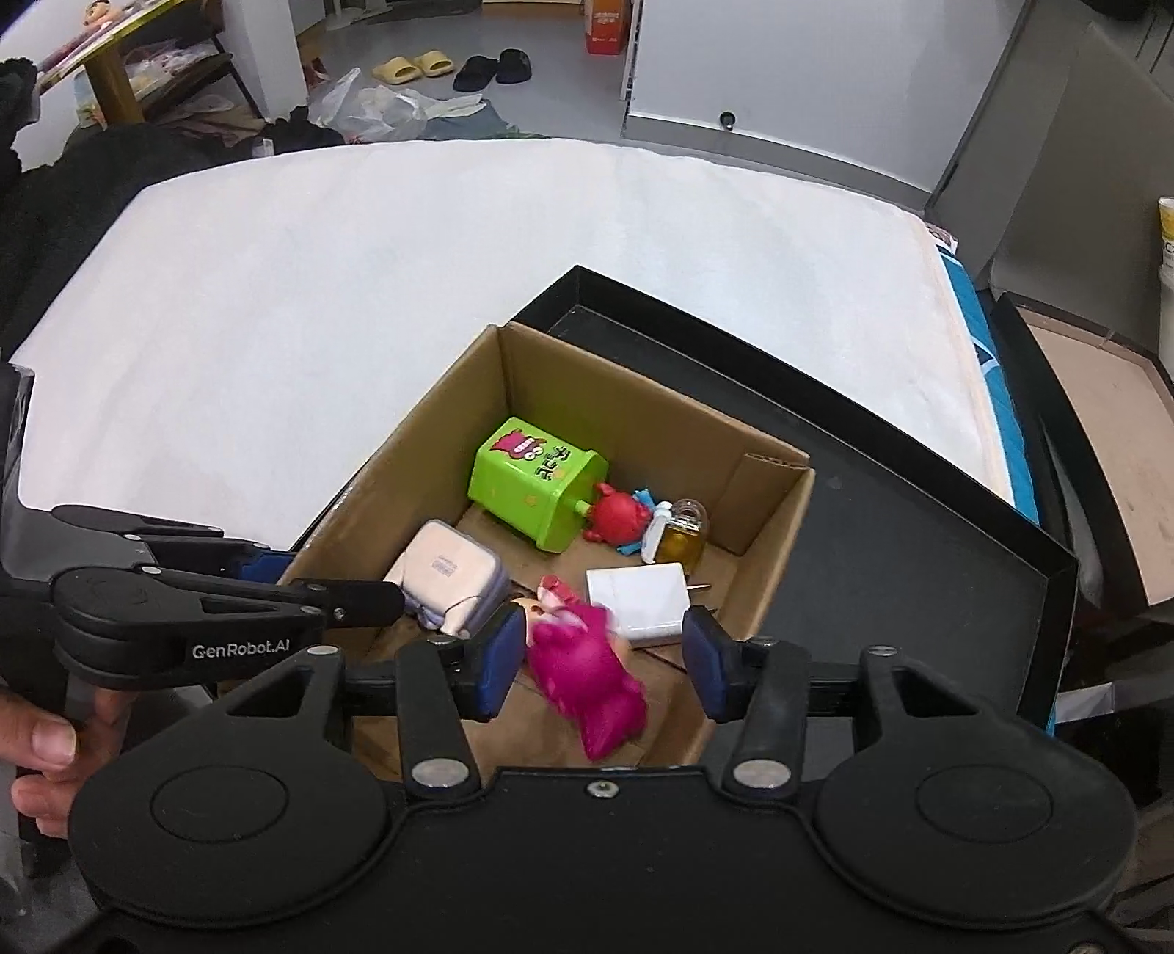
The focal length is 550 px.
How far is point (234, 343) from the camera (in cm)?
35.2
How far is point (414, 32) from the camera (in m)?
1.740
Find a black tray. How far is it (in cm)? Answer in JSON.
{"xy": [907, 555], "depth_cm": 30.6}
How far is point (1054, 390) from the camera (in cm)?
38.5
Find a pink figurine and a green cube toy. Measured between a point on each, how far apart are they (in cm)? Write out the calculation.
Pink figurine: at (577, 667), depth ≈ 21.0 cm
Green cube toy: at (536, 481), depth ≈ 24.5 cm
Difference in the image plane ≈ 7.7 cm
Depth difference = 24.5 - 21.0 = 3.5 cm
Distance = √(difference in the image plane² + depth difference²) = √(7.7² + 3.5²) = 8.5 cm
